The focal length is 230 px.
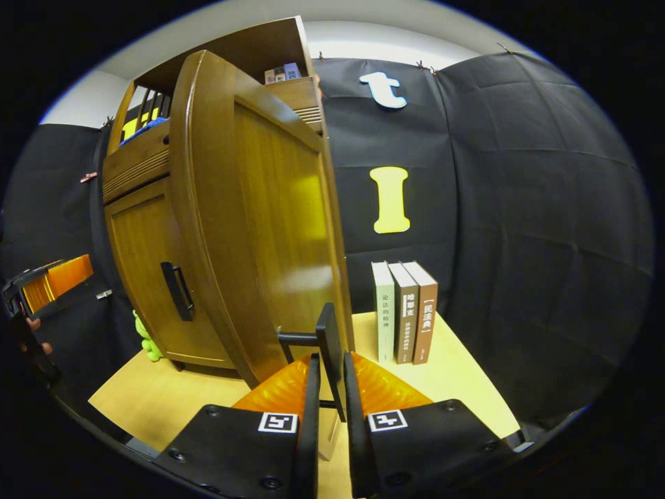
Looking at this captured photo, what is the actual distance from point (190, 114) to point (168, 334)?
606 millimetres

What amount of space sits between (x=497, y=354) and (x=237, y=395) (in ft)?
3.414

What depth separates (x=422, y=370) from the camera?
465mm

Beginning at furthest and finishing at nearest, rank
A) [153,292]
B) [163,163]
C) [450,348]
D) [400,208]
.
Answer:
[400,208] > [450,348] > [153,292] > [163,163]

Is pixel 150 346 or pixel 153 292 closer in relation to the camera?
pixel 153 292

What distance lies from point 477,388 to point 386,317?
12.82 inches

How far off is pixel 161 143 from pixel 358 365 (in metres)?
0.521

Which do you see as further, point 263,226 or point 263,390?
point 263,226

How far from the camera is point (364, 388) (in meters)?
0.086

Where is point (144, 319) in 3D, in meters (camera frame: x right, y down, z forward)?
(-0.513, 0.215, 0.414)

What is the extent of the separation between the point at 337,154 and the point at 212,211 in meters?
0.872

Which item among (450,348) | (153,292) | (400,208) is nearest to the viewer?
(153,292)

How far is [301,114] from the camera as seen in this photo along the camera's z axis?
301 mm

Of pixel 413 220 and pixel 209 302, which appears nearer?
pixel 209 302

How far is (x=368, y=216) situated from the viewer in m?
0.915

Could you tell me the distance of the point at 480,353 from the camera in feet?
2.605

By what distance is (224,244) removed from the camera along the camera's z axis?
0.324 ft

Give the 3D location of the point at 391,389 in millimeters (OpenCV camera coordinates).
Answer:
(28, 74, 81)

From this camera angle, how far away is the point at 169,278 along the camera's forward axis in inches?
13.37

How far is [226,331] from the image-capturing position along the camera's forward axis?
9.9cm

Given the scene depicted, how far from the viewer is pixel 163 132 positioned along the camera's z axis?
294 mm

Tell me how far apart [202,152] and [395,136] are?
97.9cm

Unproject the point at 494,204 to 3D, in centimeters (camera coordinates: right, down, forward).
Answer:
(67.0, -21.2, 71.9)
